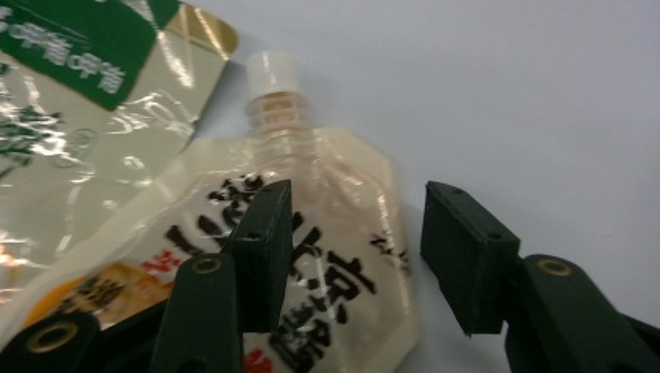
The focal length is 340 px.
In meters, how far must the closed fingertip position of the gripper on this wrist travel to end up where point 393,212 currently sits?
0.013

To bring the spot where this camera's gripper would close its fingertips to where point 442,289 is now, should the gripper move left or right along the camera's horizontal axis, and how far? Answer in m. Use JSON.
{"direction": "right", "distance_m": 0.019}

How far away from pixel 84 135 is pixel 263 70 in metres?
0.070

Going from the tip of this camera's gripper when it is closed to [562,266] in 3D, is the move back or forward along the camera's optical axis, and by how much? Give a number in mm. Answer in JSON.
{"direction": "back", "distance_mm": 47}

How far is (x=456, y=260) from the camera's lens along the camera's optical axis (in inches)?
2.98

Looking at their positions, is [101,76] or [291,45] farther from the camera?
[291,45]

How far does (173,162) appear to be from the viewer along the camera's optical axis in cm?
12.2

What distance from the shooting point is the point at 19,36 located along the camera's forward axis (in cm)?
12.6

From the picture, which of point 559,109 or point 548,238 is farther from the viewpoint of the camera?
point 559,109

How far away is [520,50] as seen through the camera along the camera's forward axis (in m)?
0.143

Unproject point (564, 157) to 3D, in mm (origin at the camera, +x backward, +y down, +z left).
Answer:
(-123, -10, -86)

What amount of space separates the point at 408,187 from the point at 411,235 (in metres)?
0.017

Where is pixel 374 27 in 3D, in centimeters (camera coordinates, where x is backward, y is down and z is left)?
(-14.9, -7.0, -2.0)

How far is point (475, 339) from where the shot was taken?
0.099 metres

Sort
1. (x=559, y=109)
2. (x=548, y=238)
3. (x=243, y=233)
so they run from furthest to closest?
1. (x=559, y=109)
2. (x=548, y=238)
3. (x=243, y=233)

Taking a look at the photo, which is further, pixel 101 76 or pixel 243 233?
pixel 101 76

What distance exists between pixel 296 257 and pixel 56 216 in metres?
0.081

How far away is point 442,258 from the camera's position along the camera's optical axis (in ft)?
0.268

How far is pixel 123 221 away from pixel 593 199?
0.527 feet

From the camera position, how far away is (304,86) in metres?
0.136

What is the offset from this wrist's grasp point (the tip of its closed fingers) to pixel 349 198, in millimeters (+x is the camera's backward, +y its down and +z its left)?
(-4, -2, 2)

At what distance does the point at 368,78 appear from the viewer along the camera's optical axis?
0.137 m

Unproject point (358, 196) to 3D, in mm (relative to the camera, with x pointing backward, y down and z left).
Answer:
(-117, 4, -10)

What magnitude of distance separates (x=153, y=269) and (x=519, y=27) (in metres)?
0.174

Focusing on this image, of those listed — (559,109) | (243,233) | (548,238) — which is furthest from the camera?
(559,109)

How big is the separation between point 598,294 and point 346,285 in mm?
62

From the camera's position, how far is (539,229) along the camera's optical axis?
11.2 centimetres
